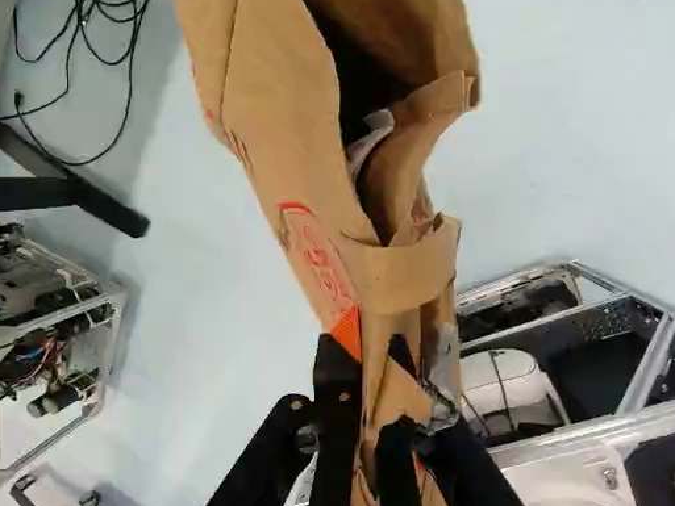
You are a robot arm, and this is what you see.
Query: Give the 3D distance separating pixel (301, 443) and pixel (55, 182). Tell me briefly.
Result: The estimated distance from pixel (55, 182) to pixel (301, 443) is 1.123m.
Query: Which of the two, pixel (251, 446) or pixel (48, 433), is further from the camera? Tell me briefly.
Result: Of pixel (251, 446) and pixel (48, 433), the more remote from the camera is pixel (48, 433).
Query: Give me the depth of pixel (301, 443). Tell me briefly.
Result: Pixel (301, 443) appears at a camera distance of 0.119m.
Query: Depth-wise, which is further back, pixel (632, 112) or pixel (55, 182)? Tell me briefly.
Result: Seen from the camera, of pixel (632, 112) and pixel (55, 182) the further one is pixel (55, 182).
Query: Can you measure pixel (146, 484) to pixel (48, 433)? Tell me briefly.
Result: Going straight from pixel (146, 484) to pixel (48, 433) covers 0.481m.
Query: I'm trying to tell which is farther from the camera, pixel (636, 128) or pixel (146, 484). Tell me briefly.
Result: Depth comparison of pixel (636, 128) and pixel (146, 484): the farther is pixel (146, 484).
